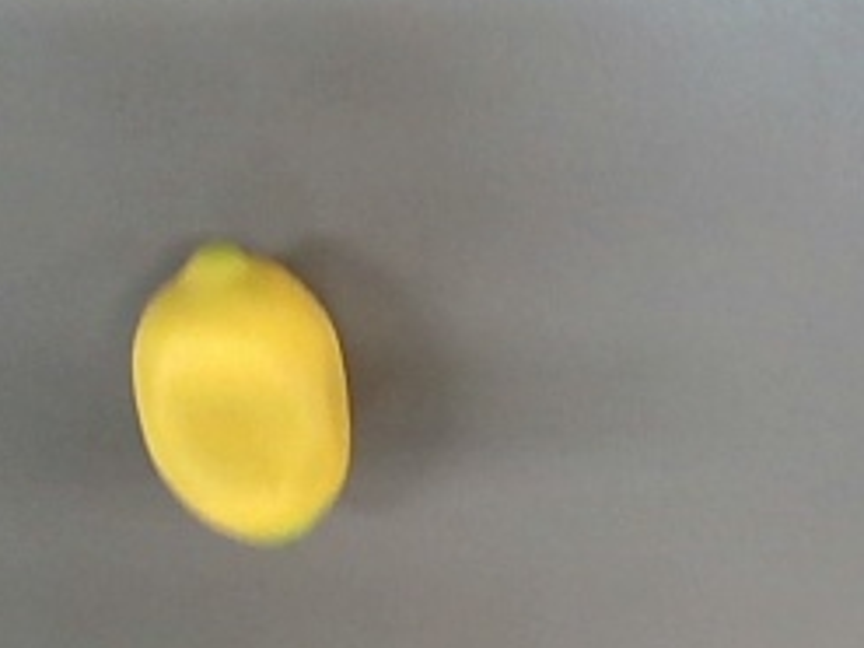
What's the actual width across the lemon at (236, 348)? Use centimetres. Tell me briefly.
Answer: Edge to edge, the lemon at (236, 348) spans 6.2 centimetres.
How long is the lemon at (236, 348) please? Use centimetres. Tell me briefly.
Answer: The longest visible dimension of the lemon at (236, 348) is 8.9 centimetres.
